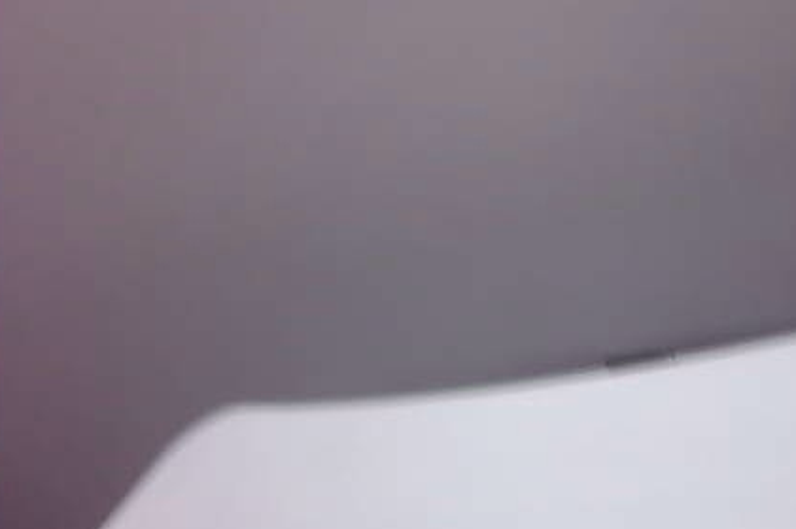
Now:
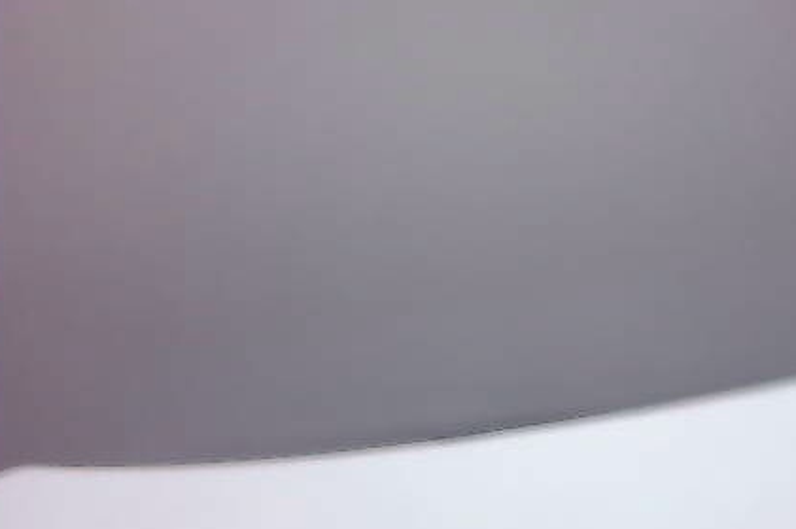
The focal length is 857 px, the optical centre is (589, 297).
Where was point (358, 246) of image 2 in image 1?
[518, 167]
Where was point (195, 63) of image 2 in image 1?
out of view
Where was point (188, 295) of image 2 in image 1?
[361, 230]
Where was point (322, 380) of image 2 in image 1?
[493, 304]
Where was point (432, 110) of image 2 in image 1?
[583, 14]
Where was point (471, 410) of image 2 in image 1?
[642, 325]
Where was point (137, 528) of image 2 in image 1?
[346, 455]
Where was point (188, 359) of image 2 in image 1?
[367, 292]
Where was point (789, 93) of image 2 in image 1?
out of view
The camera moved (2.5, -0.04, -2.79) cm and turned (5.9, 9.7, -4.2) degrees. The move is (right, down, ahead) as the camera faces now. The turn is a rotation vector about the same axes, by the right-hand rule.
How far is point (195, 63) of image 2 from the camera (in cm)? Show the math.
Match in image 1: out of view, so can't triangulate
Depth ≈ 75.6 cm
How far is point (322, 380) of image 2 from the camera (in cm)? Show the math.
Match in image 1: (493, 304)
Lens distortion: small
Without the rotation = (493, 304) rotated by (-5.9, -9.7, 4.2) degrees = (337, 382)
Disparity in x = 337 - 322 = 15 px
Pixels from centre = 337 - 589 = -252 px
Depth = (focal length × move right - pixels from centre × move ahead) / disparity = (857 × 2.5 - (-252) × (-2.79)) / 15 = (2142.5 - 703.08) / 15 = 1439.42 / 15 = 96.0 cm
